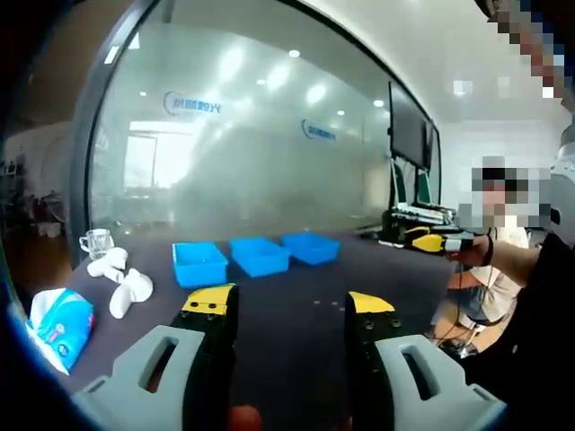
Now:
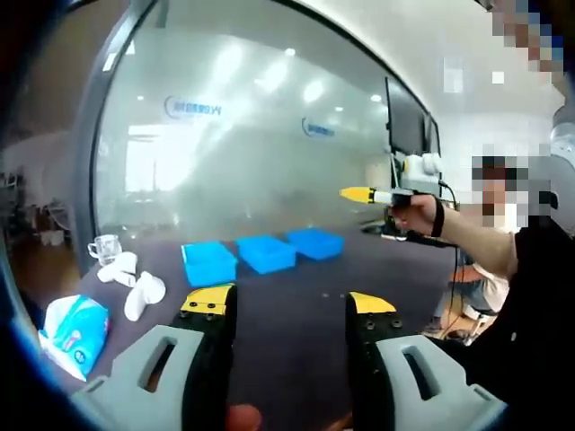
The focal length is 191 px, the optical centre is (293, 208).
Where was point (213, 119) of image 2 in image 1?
[213, 118]
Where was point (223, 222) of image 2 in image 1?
[218, 222]
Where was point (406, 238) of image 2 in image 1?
[403, 245]
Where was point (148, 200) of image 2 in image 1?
[146, 197]
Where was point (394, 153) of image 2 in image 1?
[395, 158]
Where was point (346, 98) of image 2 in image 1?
[348, 102]
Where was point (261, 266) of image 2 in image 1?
[254, 269]
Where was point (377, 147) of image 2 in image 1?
[378, 152]
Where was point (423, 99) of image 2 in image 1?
[426, 106]
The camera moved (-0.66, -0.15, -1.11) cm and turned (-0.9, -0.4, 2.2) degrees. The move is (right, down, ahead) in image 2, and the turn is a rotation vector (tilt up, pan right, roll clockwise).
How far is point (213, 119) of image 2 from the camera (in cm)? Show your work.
In image 1: (213, 118)
Lens distortion: too large to triangulate
Depth ~ 64.2 cm
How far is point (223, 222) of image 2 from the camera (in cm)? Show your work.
In image 1: (218, 222)
Lens distortion: small
Without the rotation = (218, 222) rotated by (0.9, 0.4, -2.2) degrees = (220, 222)
Parallax in x = 220 - 223 = -3 px, too small to triangulate
Depth ~ 72.4 cm
